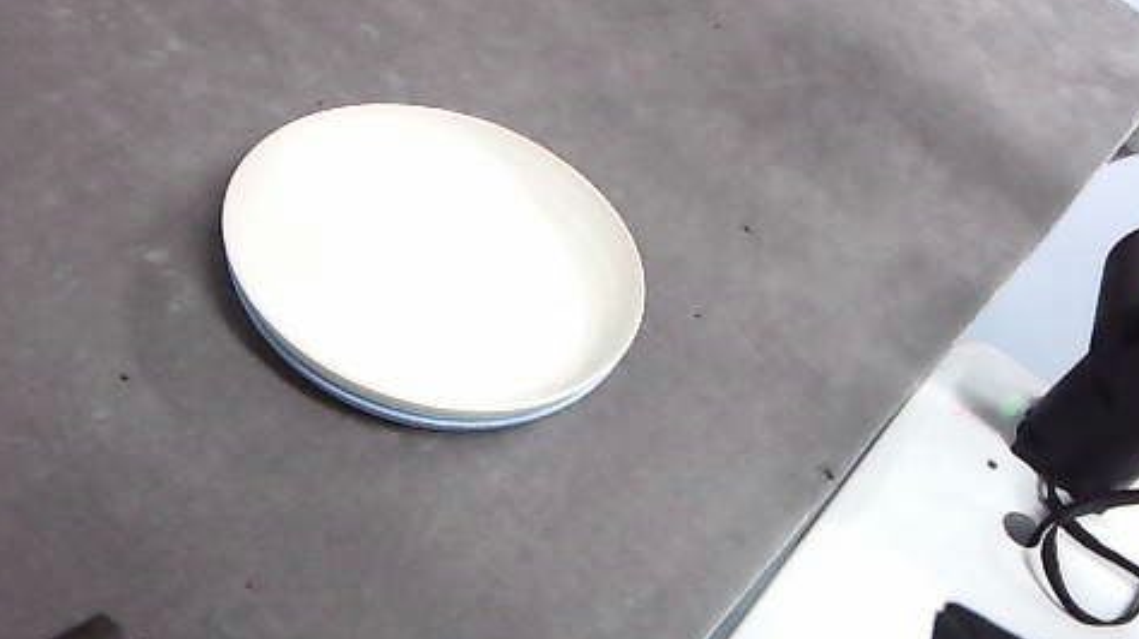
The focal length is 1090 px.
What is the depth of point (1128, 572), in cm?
54.2
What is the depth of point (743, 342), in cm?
57.6
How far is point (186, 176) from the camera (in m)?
0.543
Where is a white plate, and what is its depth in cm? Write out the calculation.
Location: (426, 255)
Edge pixels: (226, 194), (634, 330)
Size in pixels = sqrt((634 - 226)**2 + (330 - 194)**2) = 430 px
Physical size ~ 20.2 cm
Distance from the camera = focal length * physical size / size in pixels = 1090 * 20.2 / 430 = 51.2 cm
